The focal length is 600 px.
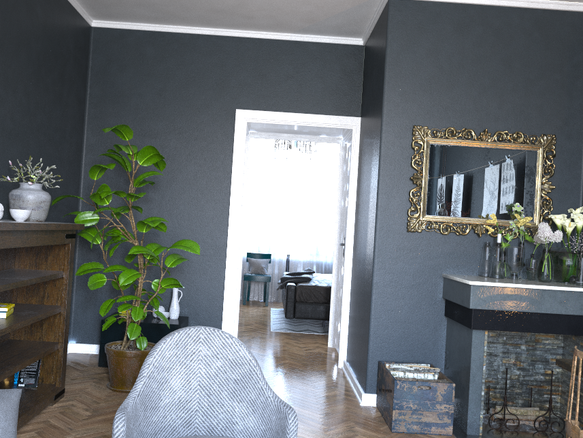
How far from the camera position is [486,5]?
443 cm

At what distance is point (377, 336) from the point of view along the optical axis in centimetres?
436

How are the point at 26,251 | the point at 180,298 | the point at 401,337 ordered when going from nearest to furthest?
the point at 26,251, the point at 401,337, the point at 180,298

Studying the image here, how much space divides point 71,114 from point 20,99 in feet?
3.39

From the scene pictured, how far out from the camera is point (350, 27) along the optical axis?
524 centimetres

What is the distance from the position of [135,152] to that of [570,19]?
337 cm

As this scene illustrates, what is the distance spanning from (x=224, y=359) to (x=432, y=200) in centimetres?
247

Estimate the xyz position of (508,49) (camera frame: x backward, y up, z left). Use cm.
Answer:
(-443, 124, -159)

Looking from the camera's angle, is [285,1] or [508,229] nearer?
[508,229]

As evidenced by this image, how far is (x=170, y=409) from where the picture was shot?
229 centimetres

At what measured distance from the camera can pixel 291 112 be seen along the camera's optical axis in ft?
18.1

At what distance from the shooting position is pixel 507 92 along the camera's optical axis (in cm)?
442

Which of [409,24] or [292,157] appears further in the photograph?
[292,157]

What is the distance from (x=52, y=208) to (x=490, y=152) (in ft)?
11.1

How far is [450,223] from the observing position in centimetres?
437

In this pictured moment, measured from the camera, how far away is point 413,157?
435 cm

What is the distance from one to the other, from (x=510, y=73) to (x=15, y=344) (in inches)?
154

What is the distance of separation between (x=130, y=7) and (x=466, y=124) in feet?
9.55

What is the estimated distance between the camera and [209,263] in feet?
17.9

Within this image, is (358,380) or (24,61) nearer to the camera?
(24,61)

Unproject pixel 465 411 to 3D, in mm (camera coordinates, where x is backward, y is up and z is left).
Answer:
(-3868, -1227, -1110)

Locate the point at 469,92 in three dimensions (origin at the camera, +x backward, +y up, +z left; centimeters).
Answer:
(-441, 92, -129)

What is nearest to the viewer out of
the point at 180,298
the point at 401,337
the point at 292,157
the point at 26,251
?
the point at 26,251
